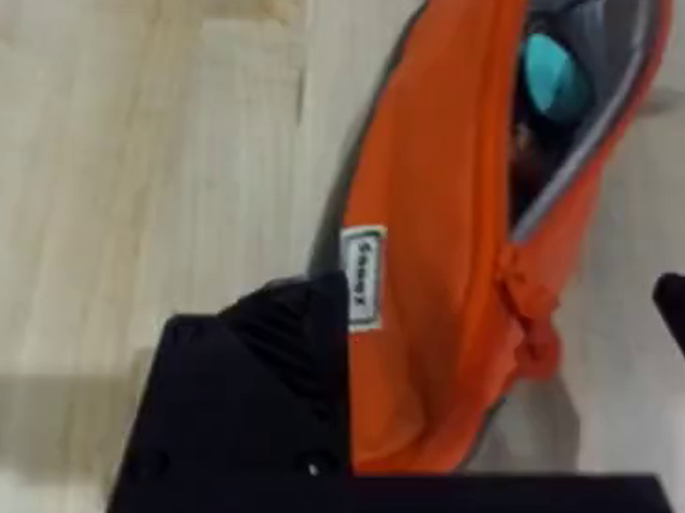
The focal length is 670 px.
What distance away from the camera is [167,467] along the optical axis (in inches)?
4.15

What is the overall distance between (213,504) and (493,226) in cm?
11.9

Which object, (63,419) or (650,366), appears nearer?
(63,419)

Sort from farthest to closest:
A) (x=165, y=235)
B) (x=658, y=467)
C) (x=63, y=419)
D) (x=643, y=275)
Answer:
(x=643, y=275) > (x=658, y=467) > (x=165, y=235) > (x=63, y=419)

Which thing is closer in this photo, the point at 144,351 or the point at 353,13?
the point at 144,351

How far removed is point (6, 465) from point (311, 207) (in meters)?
0.145

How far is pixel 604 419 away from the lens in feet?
0.947

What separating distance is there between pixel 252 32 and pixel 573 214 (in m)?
0.166

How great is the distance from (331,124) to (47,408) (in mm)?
159

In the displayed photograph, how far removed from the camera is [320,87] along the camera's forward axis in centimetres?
29.8

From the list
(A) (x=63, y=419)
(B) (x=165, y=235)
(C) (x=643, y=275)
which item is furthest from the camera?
(C) (x=643, y=275)

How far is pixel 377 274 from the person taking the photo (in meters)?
0.228

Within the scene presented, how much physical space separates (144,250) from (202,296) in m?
0.028

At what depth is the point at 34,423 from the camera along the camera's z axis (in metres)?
0.235

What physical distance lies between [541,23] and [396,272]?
150 mm

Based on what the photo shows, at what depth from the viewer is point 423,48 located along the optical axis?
23.5 centimetres

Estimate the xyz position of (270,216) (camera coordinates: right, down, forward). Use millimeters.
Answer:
(-29, -16, 276)

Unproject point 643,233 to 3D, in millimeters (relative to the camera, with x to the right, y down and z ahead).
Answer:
(144, -11, 320)

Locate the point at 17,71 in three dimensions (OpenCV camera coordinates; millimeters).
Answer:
(-129, -74, 267)

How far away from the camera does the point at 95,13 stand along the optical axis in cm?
28.2

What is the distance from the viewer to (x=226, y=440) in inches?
4.34

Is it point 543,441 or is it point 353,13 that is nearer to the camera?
point 543,441

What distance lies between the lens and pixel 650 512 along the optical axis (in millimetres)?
89
